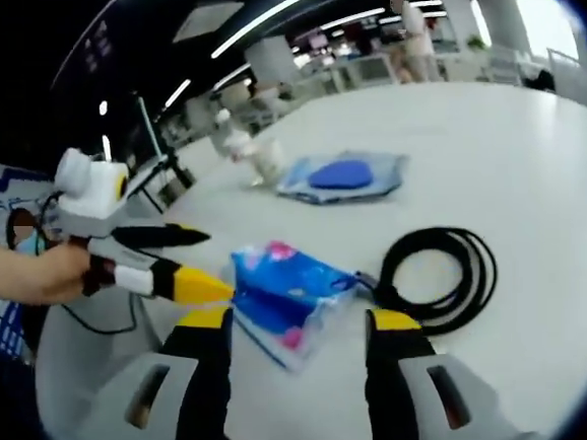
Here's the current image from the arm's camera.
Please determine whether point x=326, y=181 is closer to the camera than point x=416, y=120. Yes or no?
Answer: yes
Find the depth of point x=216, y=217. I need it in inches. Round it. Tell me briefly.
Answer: 17 inches.
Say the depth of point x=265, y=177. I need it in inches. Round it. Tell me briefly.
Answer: Depth: 16 inches.
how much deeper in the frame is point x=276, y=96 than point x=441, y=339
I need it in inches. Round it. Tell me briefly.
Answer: Around 106 inches, I think.
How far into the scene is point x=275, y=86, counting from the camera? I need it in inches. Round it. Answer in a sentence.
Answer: Its depth is about 109 inches.
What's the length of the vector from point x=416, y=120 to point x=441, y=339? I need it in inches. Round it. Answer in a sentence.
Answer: That's roughly 19 inches.
